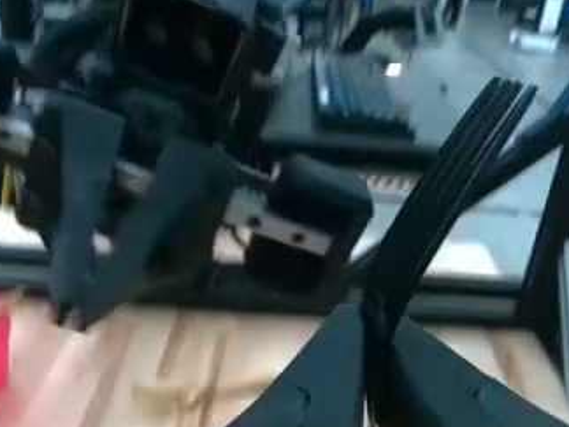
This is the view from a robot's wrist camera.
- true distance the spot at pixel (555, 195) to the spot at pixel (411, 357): 48 centimetres
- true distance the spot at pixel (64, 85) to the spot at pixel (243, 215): 8 centimetres
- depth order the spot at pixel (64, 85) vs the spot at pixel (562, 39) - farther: the spot at pixel (562, 39)
